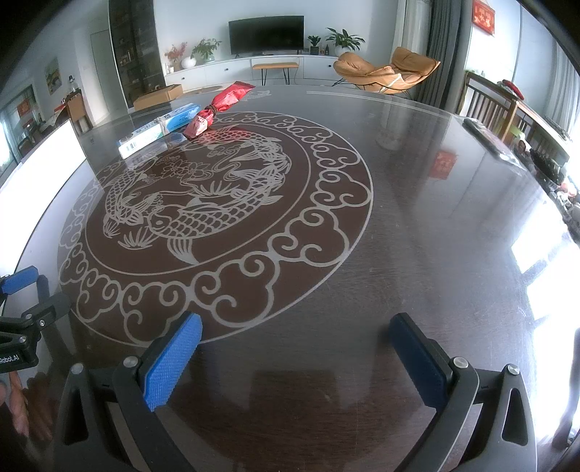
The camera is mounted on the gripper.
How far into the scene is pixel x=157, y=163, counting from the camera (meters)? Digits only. 0.214
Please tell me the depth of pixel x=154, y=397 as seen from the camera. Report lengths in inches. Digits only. 2.2
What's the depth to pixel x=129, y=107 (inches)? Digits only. 85.2
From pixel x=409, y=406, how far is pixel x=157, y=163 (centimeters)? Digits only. 31.5
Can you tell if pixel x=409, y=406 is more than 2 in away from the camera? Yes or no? Yes.
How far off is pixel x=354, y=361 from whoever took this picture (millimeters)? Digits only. 102
